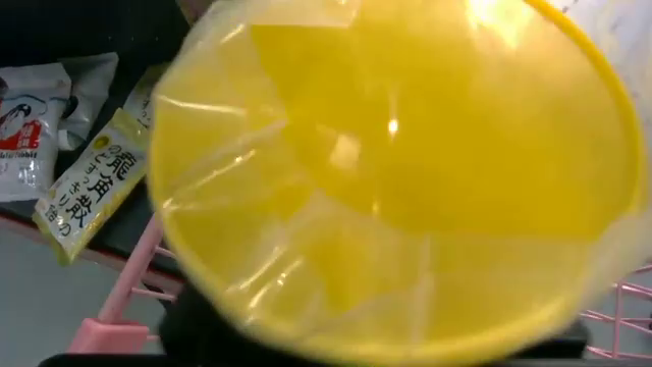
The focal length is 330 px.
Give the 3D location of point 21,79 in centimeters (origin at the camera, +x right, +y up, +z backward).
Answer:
(-47.8, 16.8, -53.2)

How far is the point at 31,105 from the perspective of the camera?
51.1 centimetres

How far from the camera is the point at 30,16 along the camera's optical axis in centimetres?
54.1

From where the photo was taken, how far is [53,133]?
49.4 cm

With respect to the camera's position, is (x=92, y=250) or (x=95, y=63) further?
(x=95, y=63)

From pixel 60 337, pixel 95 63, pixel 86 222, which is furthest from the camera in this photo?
pixel 60 337

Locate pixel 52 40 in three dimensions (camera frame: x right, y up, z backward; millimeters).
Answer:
(-462, 247, -572)

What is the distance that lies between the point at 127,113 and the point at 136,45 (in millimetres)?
109

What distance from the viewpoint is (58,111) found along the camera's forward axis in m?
0.50

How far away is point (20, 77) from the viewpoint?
0.53 m

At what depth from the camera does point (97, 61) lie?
21.73 inches

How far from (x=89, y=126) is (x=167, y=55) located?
0.17 meters

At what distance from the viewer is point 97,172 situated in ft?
1.48

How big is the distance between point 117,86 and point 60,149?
0.14 metres

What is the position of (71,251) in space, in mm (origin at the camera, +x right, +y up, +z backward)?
(-312, -82, -415)

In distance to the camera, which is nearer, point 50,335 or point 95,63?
point 95,63

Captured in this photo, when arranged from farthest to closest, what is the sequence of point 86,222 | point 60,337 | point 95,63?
point 60,337 > point 95,63 > point 86,222

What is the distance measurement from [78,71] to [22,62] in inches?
10.06

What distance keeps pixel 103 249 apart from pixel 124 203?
0.206ft

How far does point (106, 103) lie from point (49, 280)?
0.84 metres

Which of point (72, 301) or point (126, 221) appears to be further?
point (72, 301)

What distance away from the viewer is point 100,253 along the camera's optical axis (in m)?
0.43

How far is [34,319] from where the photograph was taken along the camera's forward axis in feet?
3.35
